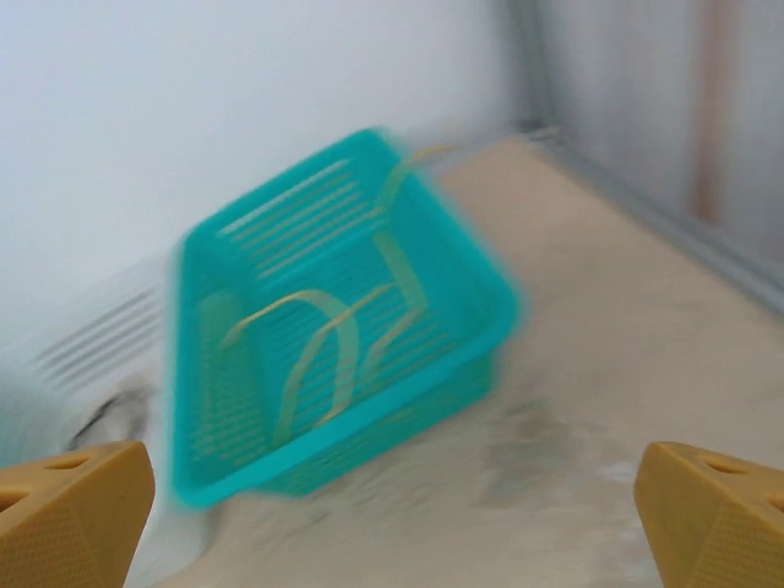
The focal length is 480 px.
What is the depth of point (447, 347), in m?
0.426
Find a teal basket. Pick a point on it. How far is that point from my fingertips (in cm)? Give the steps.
Where the fingertips would meet: pixel (392, 465), depth ≈ 9.4 cm
Teal basket: pixel (347, 315), depth ≈ 50.6 cm
Forward = object depth - fingertip depth = 50.6 - 9.4 = 41.2 cm
Right of the fingertips ≈ -4.4 cm
Down from the fingertips ≈ -0.8 cm
Total distance = √(forward² + right² + down²) = √(41.2² + (-4.4)² + (-0.8)²) = 41.4 cm
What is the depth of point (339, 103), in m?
0.612
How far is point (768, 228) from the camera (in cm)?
39.4
